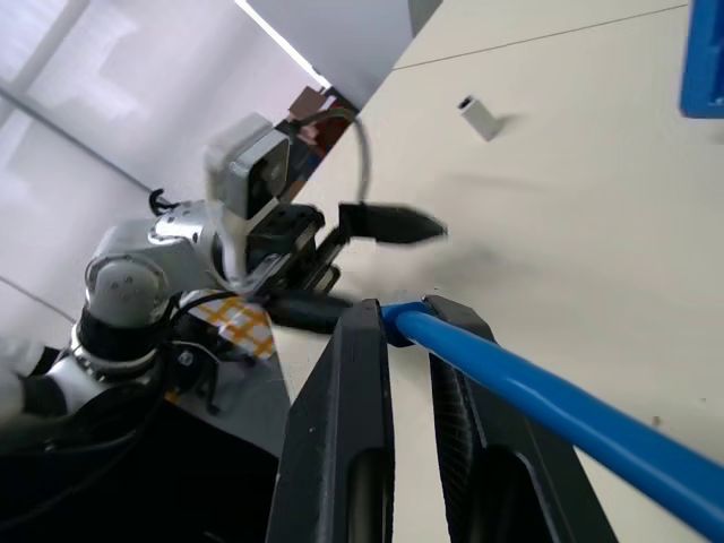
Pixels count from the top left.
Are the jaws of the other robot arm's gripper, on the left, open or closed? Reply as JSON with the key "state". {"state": "open"}
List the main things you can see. robot arm, gripper fingers, rod, table, small block-like piece
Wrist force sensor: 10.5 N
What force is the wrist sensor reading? The wrist force sensor reads 10.5 N.
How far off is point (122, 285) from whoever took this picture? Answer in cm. 29.8
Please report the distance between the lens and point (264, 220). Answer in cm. 26.4
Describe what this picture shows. A gripper holds a blue rod over a pale tabletop while another robot arm with its own black gripper reaches in from the left.
